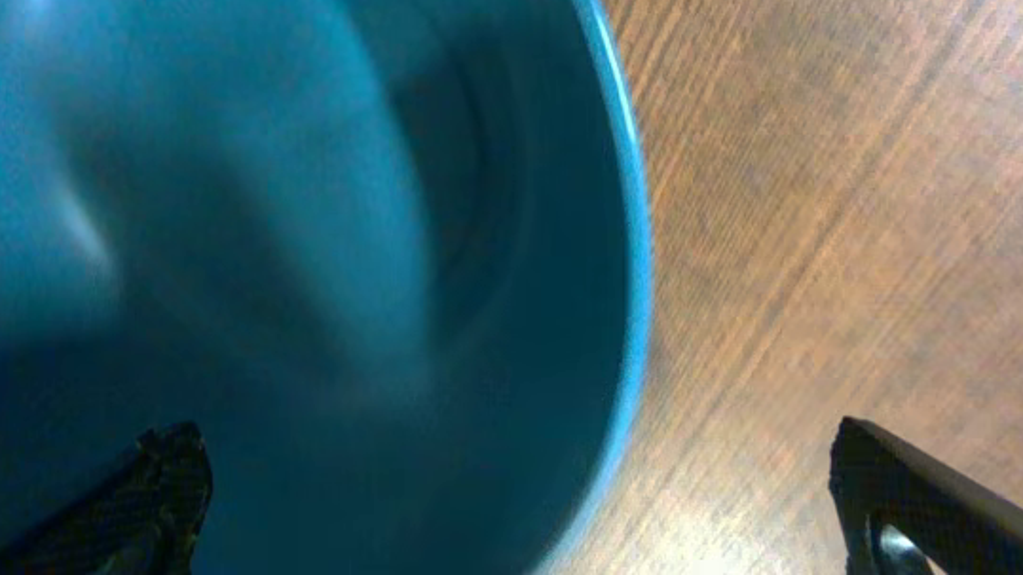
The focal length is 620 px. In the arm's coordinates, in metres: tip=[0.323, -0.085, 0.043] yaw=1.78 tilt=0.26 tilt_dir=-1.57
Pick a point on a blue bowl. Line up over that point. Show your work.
Blue bowl: pixel (276, 185)
Spot straight below the gripper: (563, 301)
Error right in the image ≈ -0.071 m
Error up in the image ≈ 0.022 m
Image right, in the arm's axes = (cos(yaw), sin(yaw)) = (cos(1.78), sin(1.78)) = (-0.208, 0.978)
Image up, in the arm's axes = (-sin(yaw), cos(yaw)) = (-0.978, -0.208)
Move = error right × image right + error up × image up = -0.071 × (-0.208, 0.978) + 0.022 × (-0.978, -0.208) = (-0.007, -0.074) m
Goal = tip + move = (0.323, -0.085) + (-0.007, -0.074) = (0.316, -0.159) m
Distance to move = √((-0.007)² + (-0.074)²) = 0.074 m
Already lined up (within 0.02 m)? 0.074 ≥ 0.02, so no
